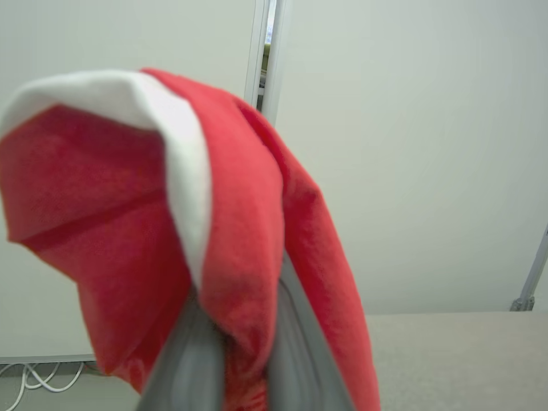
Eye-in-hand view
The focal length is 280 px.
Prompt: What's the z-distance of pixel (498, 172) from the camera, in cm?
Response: 88.9 centimeters

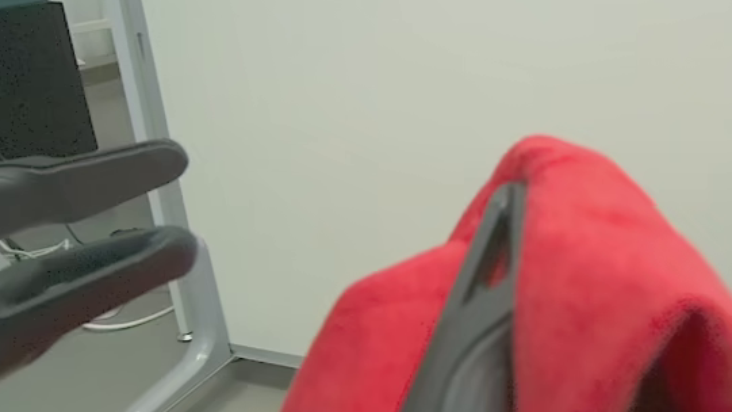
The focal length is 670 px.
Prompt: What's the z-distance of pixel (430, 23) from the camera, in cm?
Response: 67.0 centimeters

